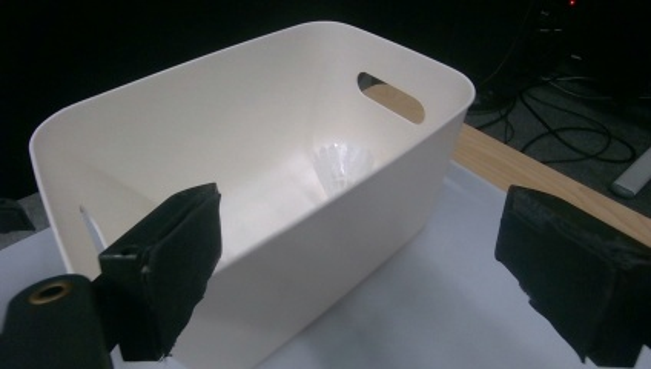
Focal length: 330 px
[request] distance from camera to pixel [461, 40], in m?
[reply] Around 1.330 m.
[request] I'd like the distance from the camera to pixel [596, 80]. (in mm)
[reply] 1587 mm.
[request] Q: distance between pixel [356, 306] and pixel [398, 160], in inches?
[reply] I'd say 5.7 in.
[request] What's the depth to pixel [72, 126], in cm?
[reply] Roughly 22.6 cm.
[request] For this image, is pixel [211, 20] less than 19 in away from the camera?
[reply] No
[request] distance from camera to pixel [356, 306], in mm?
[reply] Its depth is about 274 mm.
